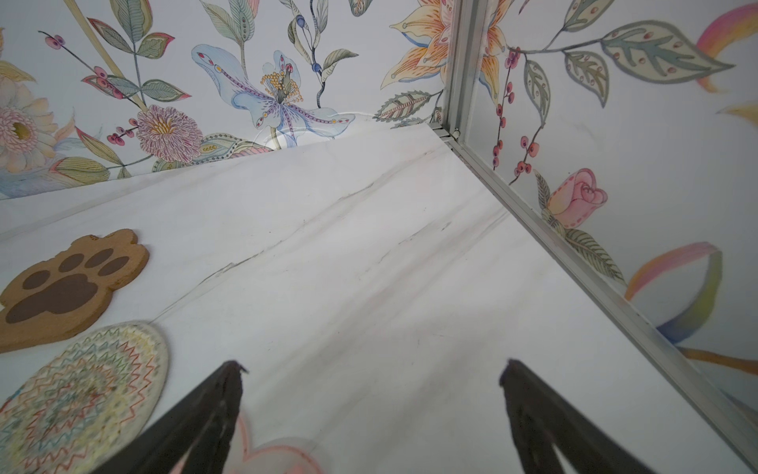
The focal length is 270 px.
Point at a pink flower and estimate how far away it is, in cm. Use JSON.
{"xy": [577, 198], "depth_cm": 28.2}
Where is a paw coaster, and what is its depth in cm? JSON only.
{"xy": [98, 265], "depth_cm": 26.0}
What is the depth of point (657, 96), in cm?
20.2
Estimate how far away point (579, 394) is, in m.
0.161
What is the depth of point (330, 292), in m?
0.225
